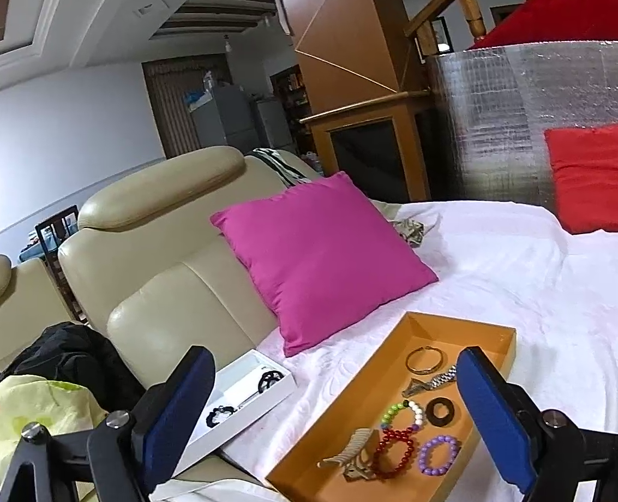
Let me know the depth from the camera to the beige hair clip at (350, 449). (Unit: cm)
37.5 cm.
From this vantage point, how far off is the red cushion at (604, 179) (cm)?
72.6 cm.
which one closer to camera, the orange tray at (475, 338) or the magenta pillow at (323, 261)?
The orange tray.
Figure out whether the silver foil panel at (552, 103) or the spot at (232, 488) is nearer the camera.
The spot at (232, 488).
